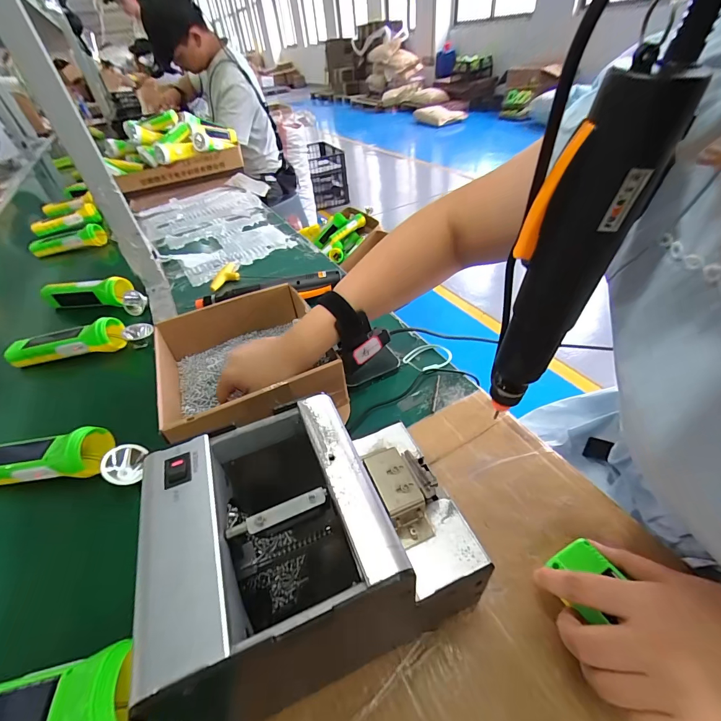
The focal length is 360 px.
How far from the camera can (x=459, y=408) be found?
1.344 ft

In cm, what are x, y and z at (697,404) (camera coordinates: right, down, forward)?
(18.9, 2.4, 20.2)

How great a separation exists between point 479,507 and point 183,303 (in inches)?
22.16

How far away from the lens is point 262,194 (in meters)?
1.09

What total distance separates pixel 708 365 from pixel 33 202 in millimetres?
2419

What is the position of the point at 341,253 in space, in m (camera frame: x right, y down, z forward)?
(-0.070, -0.397, 1.335)

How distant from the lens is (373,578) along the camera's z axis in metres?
0.16

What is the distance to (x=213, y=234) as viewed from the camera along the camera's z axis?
851 mm

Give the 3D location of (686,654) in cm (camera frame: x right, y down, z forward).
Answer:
(17.2, 15.5, 19.0)

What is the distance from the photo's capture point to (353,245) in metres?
1.44

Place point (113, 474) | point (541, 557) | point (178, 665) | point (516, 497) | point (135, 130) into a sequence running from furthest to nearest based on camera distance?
point (135, 130)
point (113, 474)
point (516, 497)
point (541, 557)
point (178, 665)

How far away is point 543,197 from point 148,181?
1260 millimetres

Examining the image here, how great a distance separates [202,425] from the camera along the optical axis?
1.156ft

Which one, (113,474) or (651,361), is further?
(113,474)

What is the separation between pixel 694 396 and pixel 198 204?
44.65 inches

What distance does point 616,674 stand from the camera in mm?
201

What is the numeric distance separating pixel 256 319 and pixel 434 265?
0.28m

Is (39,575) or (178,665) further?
(39,575)

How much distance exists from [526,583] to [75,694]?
31.8 centimetres

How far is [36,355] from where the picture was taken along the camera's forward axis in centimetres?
53.8

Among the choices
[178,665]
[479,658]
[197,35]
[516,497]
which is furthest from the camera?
[197,35]

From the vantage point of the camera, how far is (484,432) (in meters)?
0.38

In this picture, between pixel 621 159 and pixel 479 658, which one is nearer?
pixel 621 159
